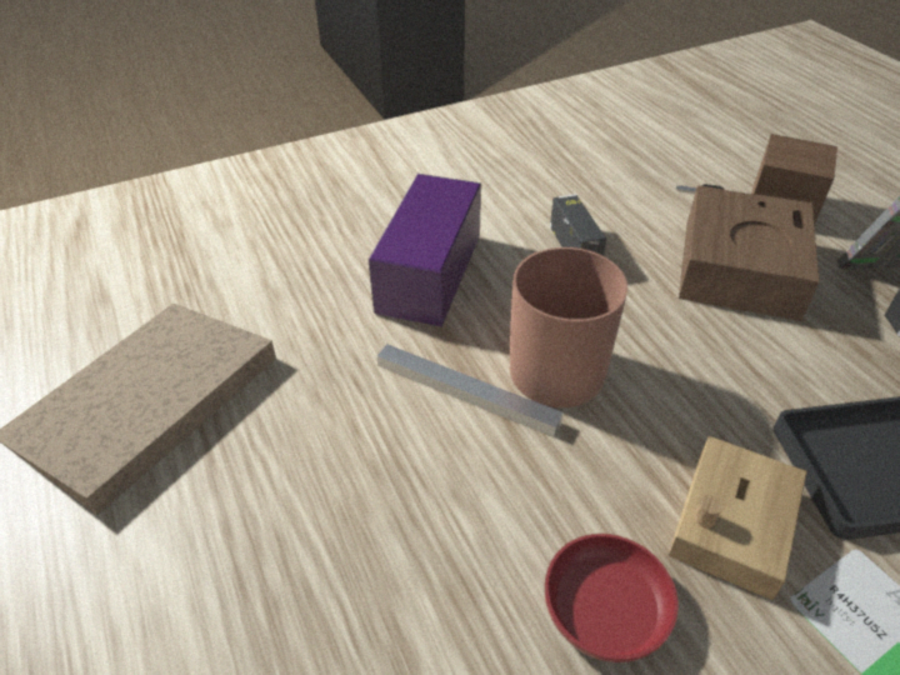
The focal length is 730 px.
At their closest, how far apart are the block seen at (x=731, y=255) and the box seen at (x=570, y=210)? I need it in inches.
2.3 inches
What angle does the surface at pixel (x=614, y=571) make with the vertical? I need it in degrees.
90 degrees
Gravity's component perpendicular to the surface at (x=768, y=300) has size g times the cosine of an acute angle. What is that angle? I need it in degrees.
90 degrees
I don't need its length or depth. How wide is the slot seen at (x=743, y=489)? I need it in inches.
0.2 inches
